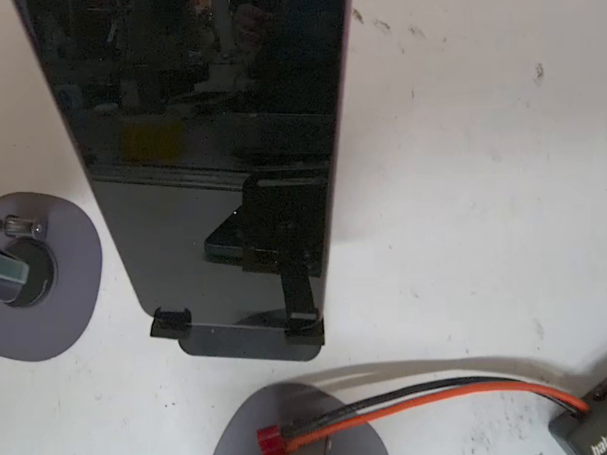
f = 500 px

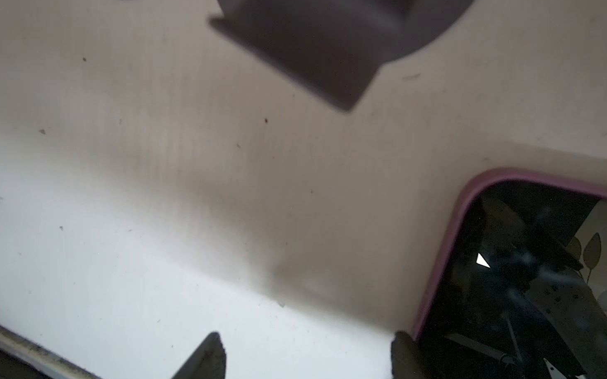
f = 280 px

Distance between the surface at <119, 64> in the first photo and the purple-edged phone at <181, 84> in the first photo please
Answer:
approx. 1.5 centimetres
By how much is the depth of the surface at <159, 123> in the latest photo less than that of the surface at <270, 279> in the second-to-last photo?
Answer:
6.6 centimetres
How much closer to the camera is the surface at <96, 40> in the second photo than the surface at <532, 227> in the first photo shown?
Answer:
15.3 centimetres
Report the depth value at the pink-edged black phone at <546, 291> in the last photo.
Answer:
approx. 8.5 centimetres
